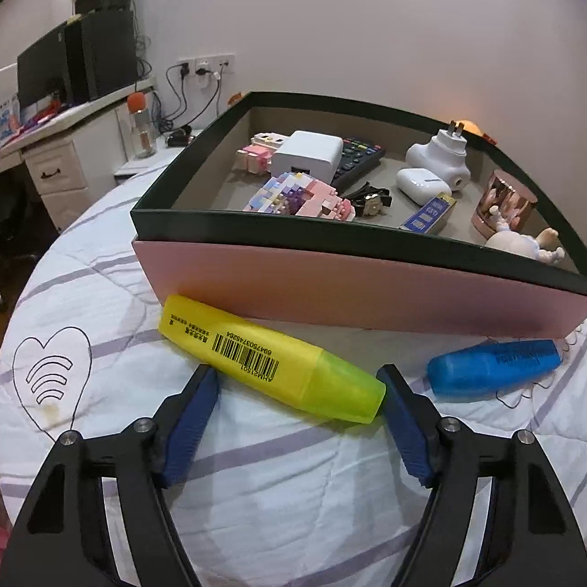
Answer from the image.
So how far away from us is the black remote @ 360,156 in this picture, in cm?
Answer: about 22.0 centimetres
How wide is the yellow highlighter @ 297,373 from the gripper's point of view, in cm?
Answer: about 2.4 centimetres
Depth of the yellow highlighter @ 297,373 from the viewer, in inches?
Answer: about 3.9 inches
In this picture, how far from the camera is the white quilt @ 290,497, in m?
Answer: about 0.085 metres
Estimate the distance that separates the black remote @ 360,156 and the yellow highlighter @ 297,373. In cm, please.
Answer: about 20.2 centimetres
